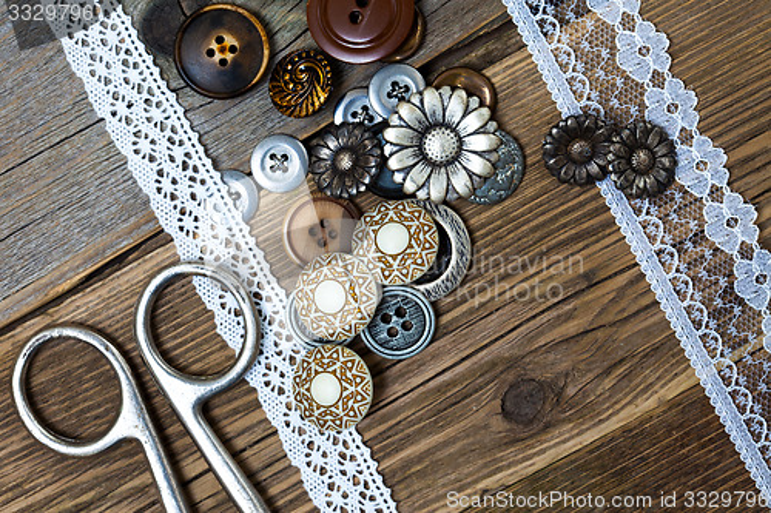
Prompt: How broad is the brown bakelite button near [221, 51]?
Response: Close to 2.6 cm.

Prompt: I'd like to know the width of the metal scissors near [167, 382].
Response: About 7.7 cm, judging by the image.

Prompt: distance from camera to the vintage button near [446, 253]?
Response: I'd say 23.5 cm.

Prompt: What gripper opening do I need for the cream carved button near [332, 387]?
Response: It's about 2.3 cm across.

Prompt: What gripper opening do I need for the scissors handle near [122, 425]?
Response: I'd say 2.8 cm.

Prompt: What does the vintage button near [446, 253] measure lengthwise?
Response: 2.5 cm.

